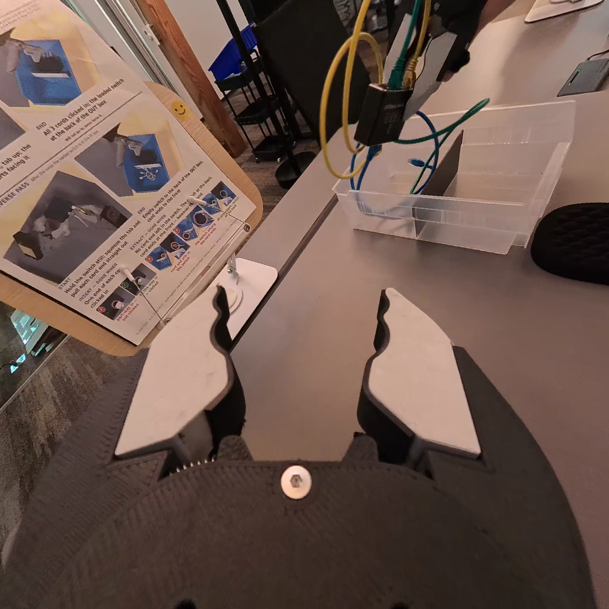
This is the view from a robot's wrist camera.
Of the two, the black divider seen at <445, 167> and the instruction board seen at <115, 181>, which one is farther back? black divider
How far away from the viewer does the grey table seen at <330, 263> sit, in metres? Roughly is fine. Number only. 0.50
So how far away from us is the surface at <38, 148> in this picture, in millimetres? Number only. 286
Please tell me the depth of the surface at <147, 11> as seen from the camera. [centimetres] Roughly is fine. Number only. 198
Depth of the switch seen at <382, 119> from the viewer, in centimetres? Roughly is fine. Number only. 34
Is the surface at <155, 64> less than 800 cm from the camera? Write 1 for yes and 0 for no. 1
